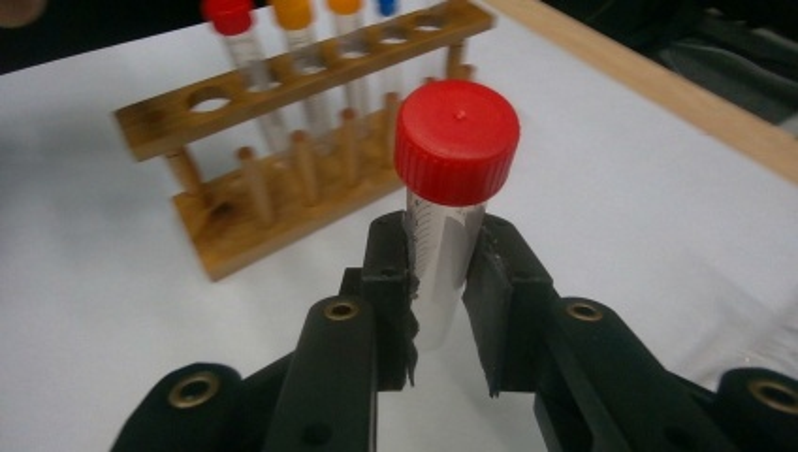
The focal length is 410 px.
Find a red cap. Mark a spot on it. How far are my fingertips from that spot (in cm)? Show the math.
Where the fingertips would meet: pixel (430, 249), depth ≈ 11.2 cm
Red cap: pixel (458, 129), depth ≈ 6.1 cm
Forward = object depth - fingertip depth = 6.1 - 11.2 = -5.1 cm
Right of the fingertips ≈ 0.0 cm
Down from the fingertips ≈ -2.1 cm
Total distance = √(forward² + right² + down²) = √((-5.1)² + 0.0² + (-2.1)²) = 5.5 cm
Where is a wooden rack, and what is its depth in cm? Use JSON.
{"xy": [230, 228], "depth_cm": 25.2}
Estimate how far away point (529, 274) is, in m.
0.076
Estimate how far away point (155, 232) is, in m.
0.267
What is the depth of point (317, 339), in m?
0.064
